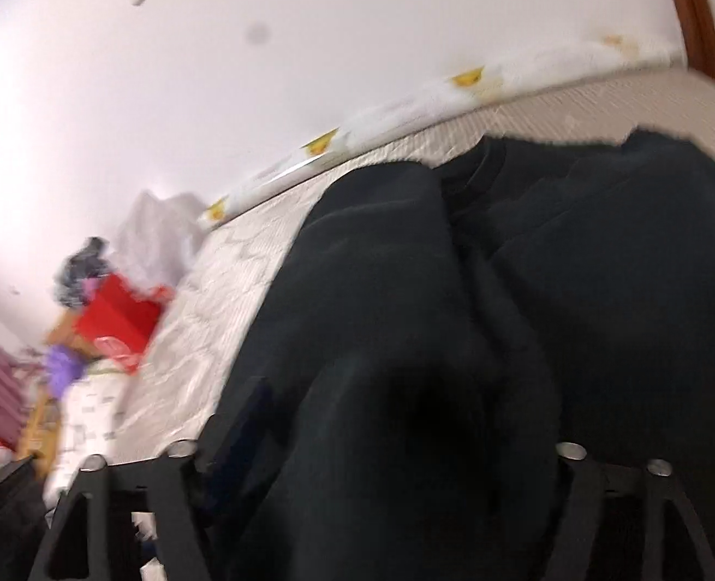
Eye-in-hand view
The range from the camera to the white wall seen at (316,31) is 15.2 inches.
From the camera's viewpoint, the closer of the spot at (251,177) and the spot at (528,135) is the spot at (528,135).
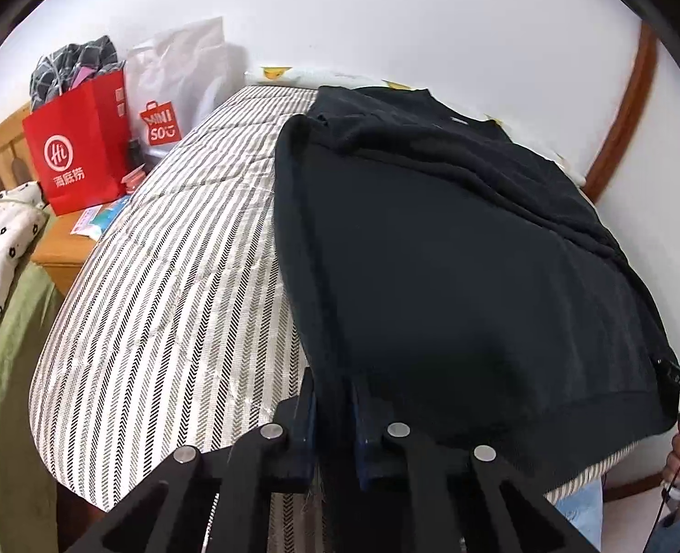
The range from the camera to the striped mattress seen at (177,284) is 5.5 inches.
From the camera's viewpoint, the closer of the black sweatshirt seen at (451,262) and the spot at (366,449) is the spot at (366,449).
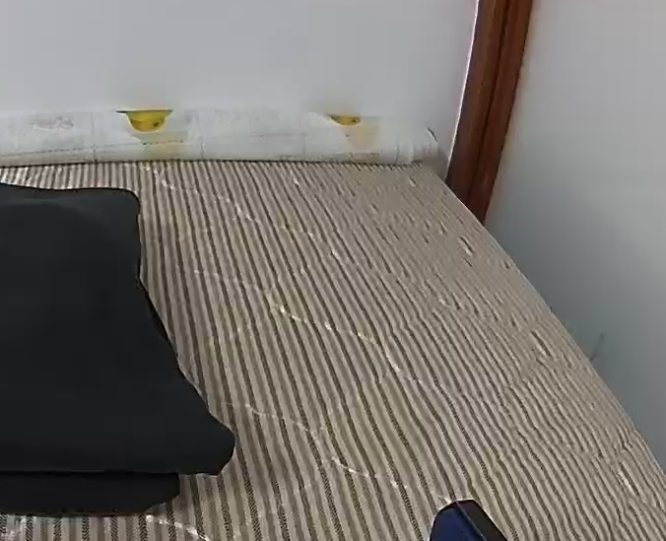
The range from the camera to the cover seen at (412,368) is 18.0 inches.
From the camera's viewpoint, the closer of the spot at (402,513) and the spot at (343,324) is the spot at (402,513).
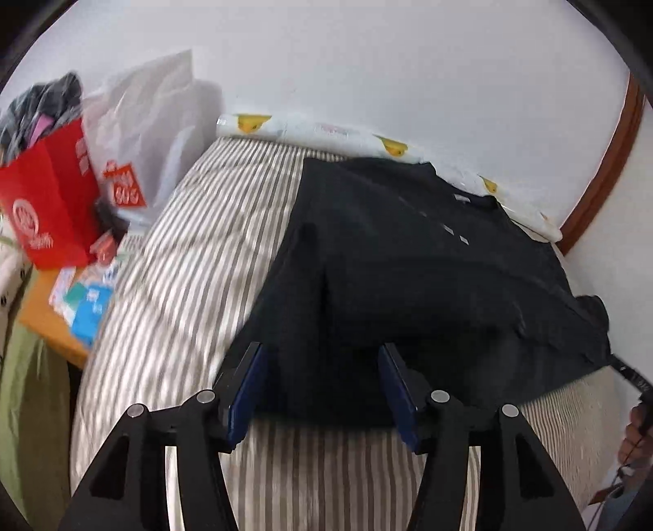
The range from the camera to the spot at (357,97) is 13.2 inches.
From the camera's viewpoint, the closer of the spot at (292,207) and the spot at (422,351) is the spot at (422,351).
